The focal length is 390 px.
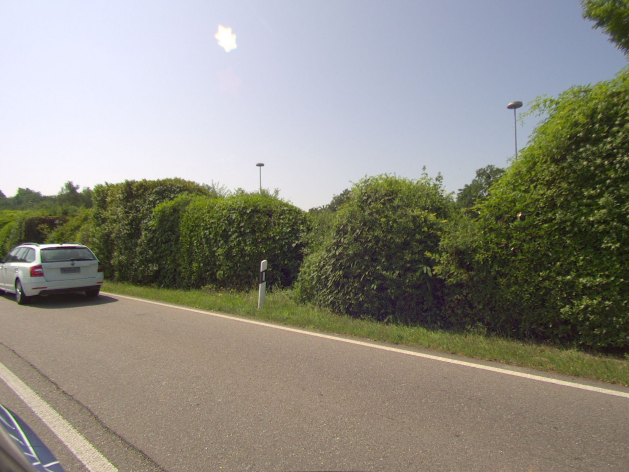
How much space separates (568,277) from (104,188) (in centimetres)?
1484

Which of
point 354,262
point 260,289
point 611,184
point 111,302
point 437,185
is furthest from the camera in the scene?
point 111,302

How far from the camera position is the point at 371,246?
665cm

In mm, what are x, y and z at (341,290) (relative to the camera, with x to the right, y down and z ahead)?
(499, 1001, 7333)

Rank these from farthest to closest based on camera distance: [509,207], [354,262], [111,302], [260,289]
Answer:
[111,302]
[260,289]
[354,262]
[509,207]

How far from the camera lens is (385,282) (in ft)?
21.6

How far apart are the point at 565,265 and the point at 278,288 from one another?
635 centimetres

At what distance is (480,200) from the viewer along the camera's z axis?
227 inches

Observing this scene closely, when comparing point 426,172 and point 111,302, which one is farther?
point 111,302

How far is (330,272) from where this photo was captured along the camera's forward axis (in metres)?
7.60

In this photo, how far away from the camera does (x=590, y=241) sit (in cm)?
462

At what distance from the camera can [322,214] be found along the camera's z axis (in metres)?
10.3

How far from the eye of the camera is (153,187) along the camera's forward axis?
42.1ft

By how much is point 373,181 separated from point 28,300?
8.27 metres

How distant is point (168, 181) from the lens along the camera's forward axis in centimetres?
1297

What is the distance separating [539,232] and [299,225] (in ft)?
19.2

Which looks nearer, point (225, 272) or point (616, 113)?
point (616, 113)

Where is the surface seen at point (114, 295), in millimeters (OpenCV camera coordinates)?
(-5576, 1627, 11216)

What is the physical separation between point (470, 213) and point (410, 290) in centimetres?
150

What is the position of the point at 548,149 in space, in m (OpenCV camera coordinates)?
(3.19, -1.14, 5.20)

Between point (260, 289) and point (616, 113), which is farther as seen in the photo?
point (260, 289)

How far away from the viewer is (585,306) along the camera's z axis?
4606 mm

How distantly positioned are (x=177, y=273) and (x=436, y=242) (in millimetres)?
8225
